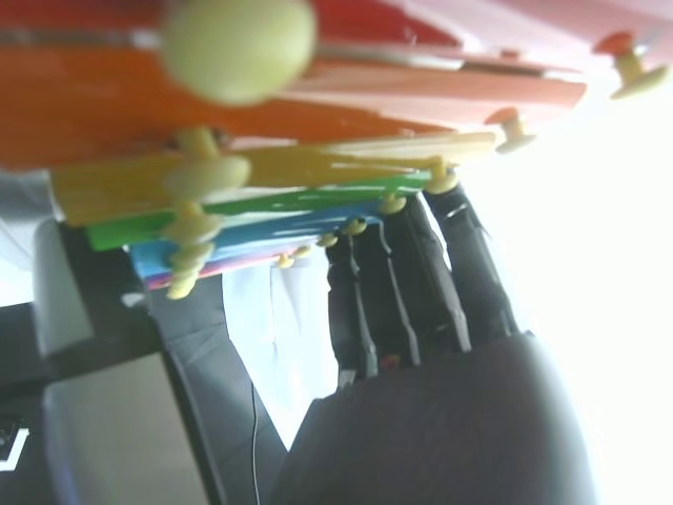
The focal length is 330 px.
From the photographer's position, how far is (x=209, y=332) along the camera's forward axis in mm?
571

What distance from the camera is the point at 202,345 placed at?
56.6cm

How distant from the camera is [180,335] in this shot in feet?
1.790

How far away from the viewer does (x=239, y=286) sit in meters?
0.430

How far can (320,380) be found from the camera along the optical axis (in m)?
0.414
